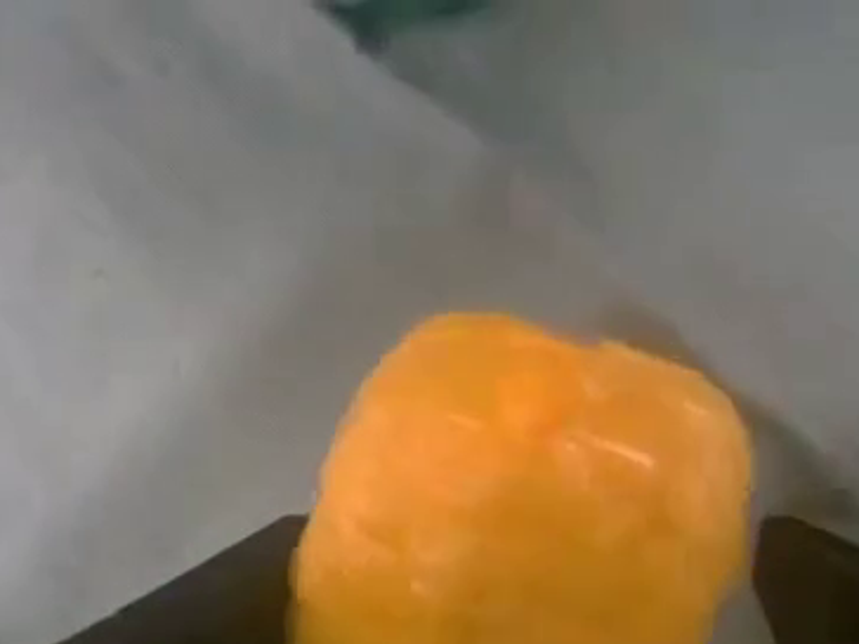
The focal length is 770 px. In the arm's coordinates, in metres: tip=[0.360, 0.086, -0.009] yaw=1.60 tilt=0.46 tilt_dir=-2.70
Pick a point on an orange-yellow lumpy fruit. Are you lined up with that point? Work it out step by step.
Orange-yellow lumpy fruit: pixel (525, 550)
Spot straight below the gripper: (559, 551)
Gap right in the image ~ 0.000 m
Gap up in the image ~ 0.004 m
Image right, in the arm's axes = (cos(yaw), sin(yaw)) = (cos(1.60), sin(1.60)) = (-0.029, 1.000)
Image up, in the arm's axes = (-sin(yaw), cos(yaw)) = (-1.000, -0.029)
Move = gap right * image right + gap up * image up = 0.000 * (-0.029, 1.000) + 0.004 * (-1.000, -0.029) = (-0.004, 0.000) m
Target = tip + move = (0.360, 0.086) + (-0.004, 0.000) = (0.356, 0.086) m
Distance to move = sqrt((-0.004)**2 + 0.000**2) = 0.004 m
Lined up (within 0.02 m)? 0.004 < 0.02, so yes
